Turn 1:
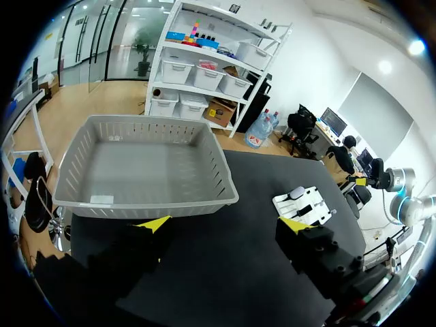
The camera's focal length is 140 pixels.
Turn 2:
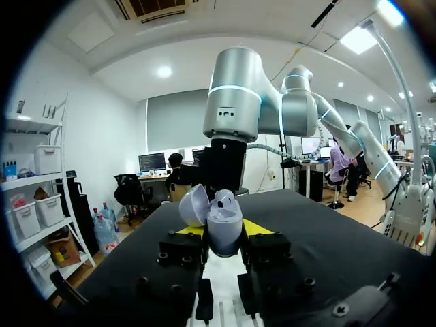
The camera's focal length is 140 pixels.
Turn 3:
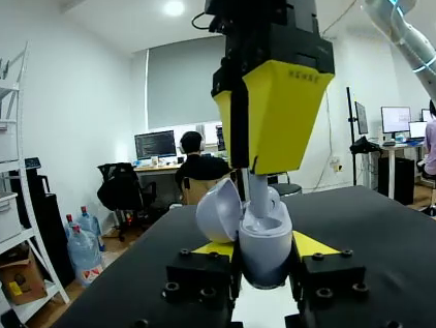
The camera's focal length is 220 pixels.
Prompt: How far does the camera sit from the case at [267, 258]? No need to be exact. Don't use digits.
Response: nine centimetres

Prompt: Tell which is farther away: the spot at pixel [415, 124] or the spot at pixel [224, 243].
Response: the spot at pixel [415, 124]

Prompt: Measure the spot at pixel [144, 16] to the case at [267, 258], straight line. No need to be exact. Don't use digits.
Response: two hundred seventy-four centimetres

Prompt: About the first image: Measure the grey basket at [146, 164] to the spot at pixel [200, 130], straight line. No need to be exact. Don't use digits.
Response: seventeen centimetres

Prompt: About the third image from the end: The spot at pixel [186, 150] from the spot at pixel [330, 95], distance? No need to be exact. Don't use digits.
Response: three hundred forty-two centimetres

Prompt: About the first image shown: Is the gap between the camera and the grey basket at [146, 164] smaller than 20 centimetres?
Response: no

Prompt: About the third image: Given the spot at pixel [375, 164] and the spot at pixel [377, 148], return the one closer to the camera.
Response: the spot at pixel [377, 148]

